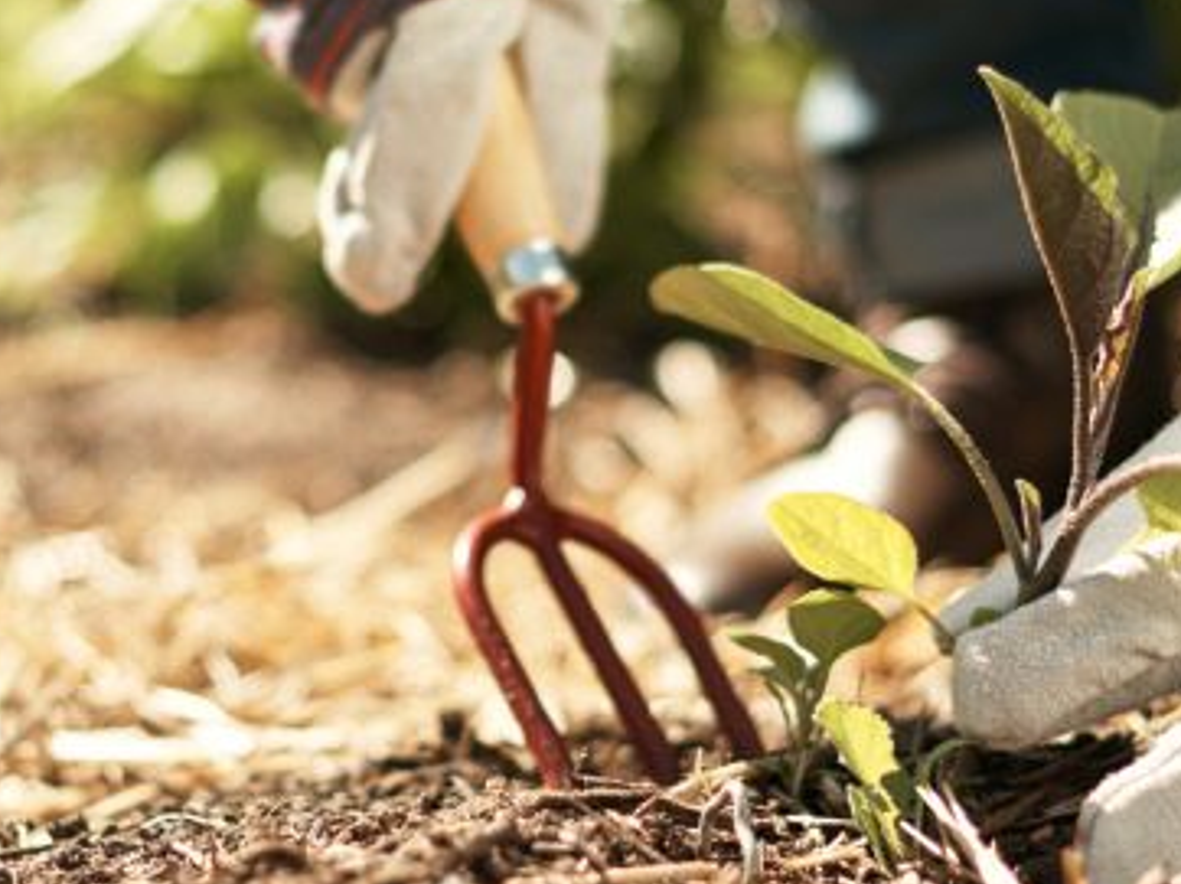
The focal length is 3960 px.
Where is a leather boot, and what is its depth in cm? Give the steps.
Location: (918, 455)
Opposite edges: (676, 579), (1153, 324)
Apparent size = √((1153 − 676)² + (579 − 324)²) = 541 px
Real size ≈ 18.9 cm
Distance = focal length × real size / apparent size = 3960 × 18.9 / 541 = 138.3 cm
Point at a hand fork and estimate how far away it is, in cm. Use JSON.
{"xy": [530, 507], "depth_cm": 114.2}
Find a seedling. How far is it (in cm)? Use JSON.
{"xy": [1104, 295], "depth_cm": 104.1}
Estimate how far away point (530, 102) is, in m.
1.202
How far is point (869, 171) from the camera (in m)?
1.457
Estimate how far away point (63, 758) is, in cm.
119.3
